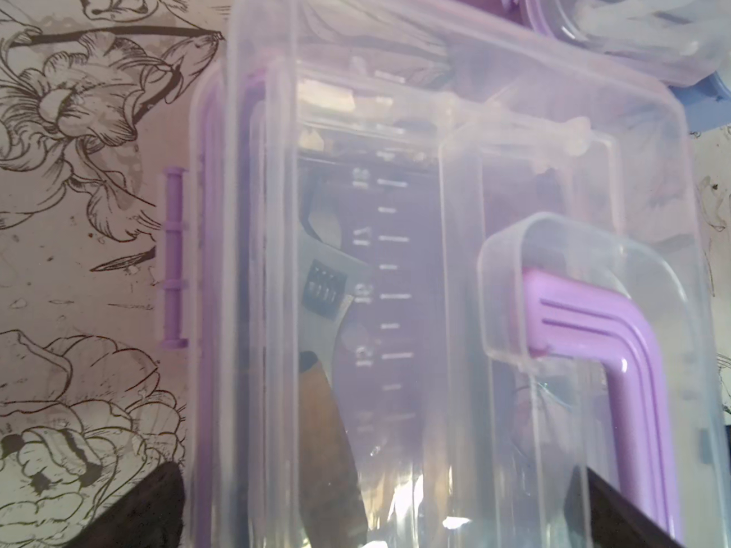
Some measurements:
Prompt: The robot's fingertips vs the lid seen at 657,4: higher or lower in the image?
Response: lower

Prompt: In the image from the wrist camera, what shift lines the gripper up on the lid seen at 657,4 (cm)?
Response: 13.3 right; 11.4 up

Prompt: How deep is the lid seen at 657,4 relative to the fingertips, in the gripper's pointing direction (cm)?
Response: 15.0

